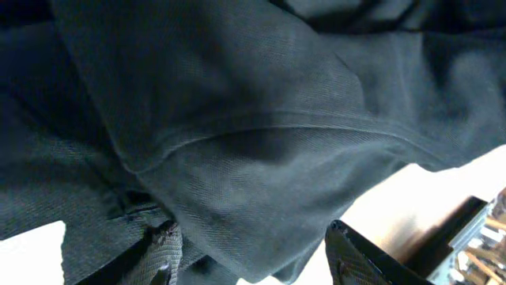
the black garment at (217, 115) along-axis offset from the fingertips (cm): 2
sideways and up-down fingertip shift to the black garment at (217, 115) (cm): 1 left; 4 up
